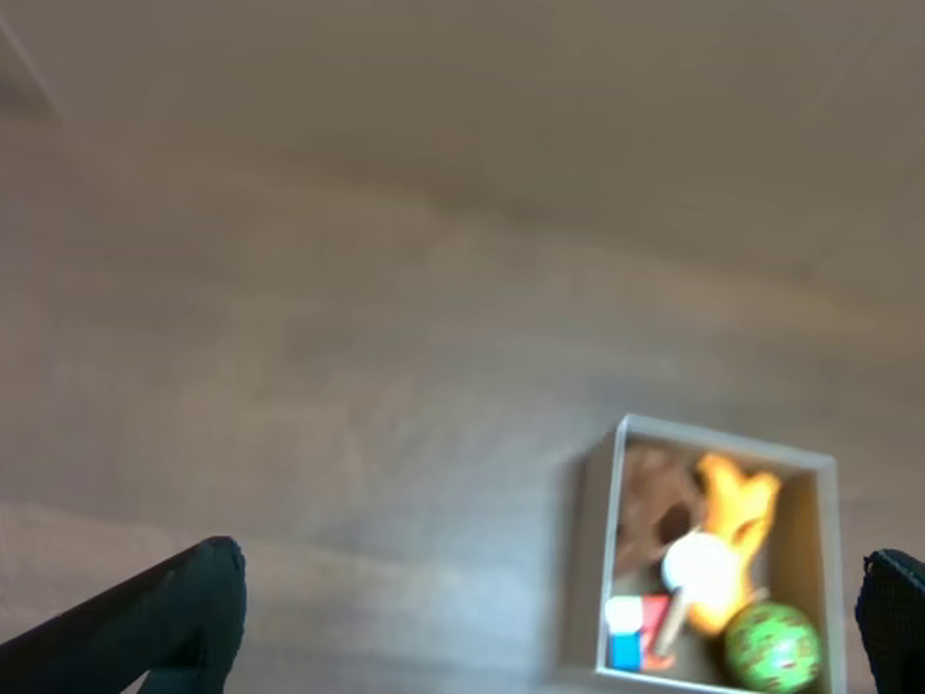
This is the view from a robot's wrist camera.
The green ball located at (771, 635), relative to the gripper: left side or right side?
In this image, the green ball located at (771, 635) sits on the gripper's right.

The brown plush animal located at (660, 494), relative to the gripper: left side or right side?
In this image, the brown plush animal located at (660, 494) sits on the gripper's right.

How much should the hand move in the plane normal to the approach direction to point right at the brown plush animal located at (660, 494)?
To center the brown plush animal located at (660, 494) on the tool axis, the gripper moves 77 millimetres to the right and 236 millimetres down.

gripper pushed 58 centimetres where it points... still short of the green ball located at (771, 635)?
No.

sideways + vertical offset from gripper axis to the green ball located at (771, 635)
The sideways and vertical offset from the gripper's axis to the green ball located at (771, 635) is 160 millimetres to the right and 325 millimetres down.

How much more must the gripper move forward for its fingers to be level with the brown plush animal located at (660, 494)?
Along the gripper's pointing direction, the brown plush animal located at (660, 494) lies ahead of the fingertips by 309 millimetres.

